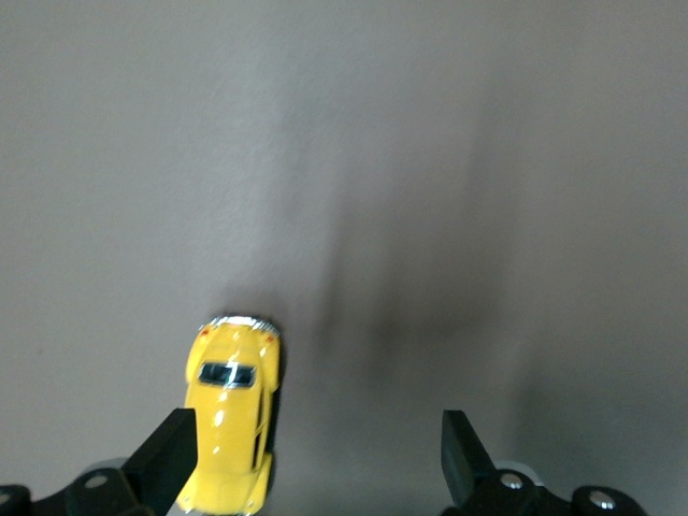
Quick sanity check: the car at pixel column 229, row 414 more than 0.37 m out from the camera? nope
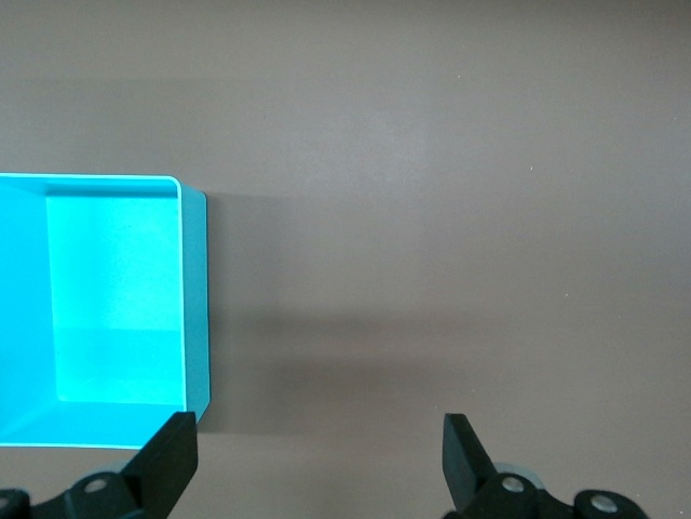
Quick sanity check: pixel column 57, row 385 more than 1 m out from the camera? nope
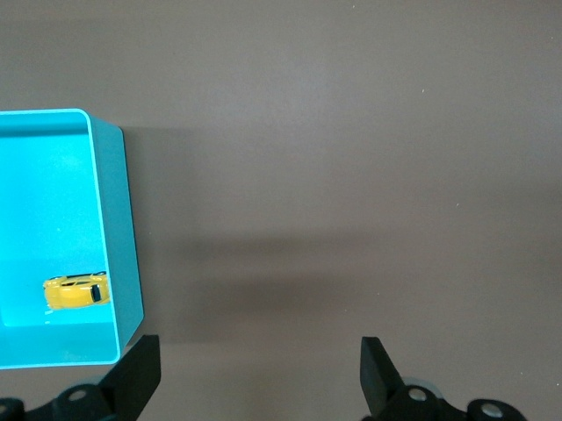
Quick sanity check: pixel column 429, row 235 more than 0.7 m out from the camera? nope
